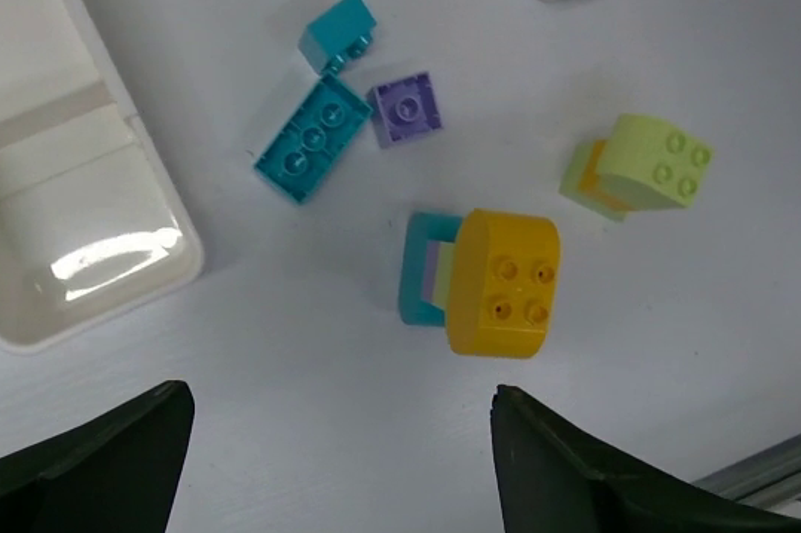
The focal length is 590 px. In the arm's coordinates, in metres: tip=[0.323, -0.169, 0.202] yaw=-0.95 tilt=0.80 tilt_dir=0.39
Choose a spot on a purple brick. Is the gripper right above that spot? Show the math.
Purple brick: pixel (406, 115)
Going straight down, the gripper lands at: (271, 325)
Gap right in the picture: about 0.071 m
Gap up in the picture: about 0.115 m
Picture right, in the arm's axes = (cos(yaw), sin(yaw)) = (cos(-0.95), sin(-0.95)) = (0.582, -0.813)
Picture up, in the arm's axes = (-sin(yaw), cos(yaw)) = (0.813, 0.582)
Move = gap right * picture right + gap up * picture up = 0.071 * (0.582, -0.813) + 0.115 * (0.813, 0.582) = (0.135, 0.009) m
Goal = tip + move = (0.323, -0.169) + (0.135, 0.009) = (0.458, -0.160) m
Distance to move = sqrt(0.135^2 + 0.009^2) = 0.135 m
Lined up (within 0.02 m)? 0.135 >= 0.02, so no
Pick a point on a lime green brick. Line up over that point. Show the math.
Lime green brick: pixel (654, 164)
Going straight down, the gripper lands at: (271, 325)
Gap right in the picture: about 0.181 m
Gap up in the picture: about 0.085 m
Picture right, in the arm's axes = (cos(yaw), sin(yaw)) = (cos(-0.95), sin(-0.95)) = (0.582, -0.813)
Picture up, in the arm's axes = (-sin(yaw), cos(yaw)) = (0.813, 0.582)
Move = gap right * picture right + gap up * picture up = 0.181 * (0.582, -0.813) + 0.085 * (0.813, 0.582) = (0.174, -0.098) m
Goal = tip + move = (0.323, -0.169) + (0.174, -0.098) = (0.497, -0.267) m
Distance to move = sqrt(0.174^2 + (-0.098)^2) = 0.200 m
Lined up before the move (within 0.02 m)? 0.200 >= 0.02, so no
